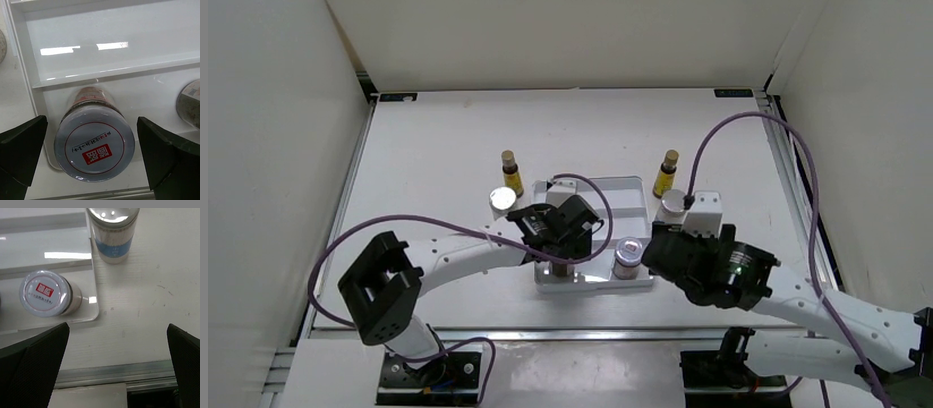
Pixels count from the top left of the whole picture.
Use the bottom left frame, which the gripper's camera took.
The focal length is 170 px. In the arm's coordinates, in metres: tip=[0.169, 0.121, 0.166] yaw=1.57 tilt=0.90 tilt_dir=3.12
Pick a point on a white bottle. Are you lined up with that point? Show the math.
White bottle: at (112, 235)
Going straight down, the gripper lands at: (118, 319)
Gap right in the image ≈ -0.007 m
Gap up in the image ≈ 0.103 m
Image right, in the arm's axes = (cos(yaw), sin(yaw)) = (cos(1.57), sin(1.57)) = (0.001, 1.000)
Image up, in the arm's axes = (-sin(yaw), cos(yaw)) = (-1.000, 0.001)
Move = gap right × image right + gap up × image up = -0.007 × (0.001, 1.000) + 0.103 × (-1.000, 0.001) = (-0.103, -0.007) m
Target = tip + move = (0.169, 0.121) + (-0.103, -0.007) = (0.066, 0.114) m
Length of the move = √((-0.103)² + (-0.007)²) = 0.103 m
Lined up (within 0.02 m)? 0.103 ≥ 0.02, so no
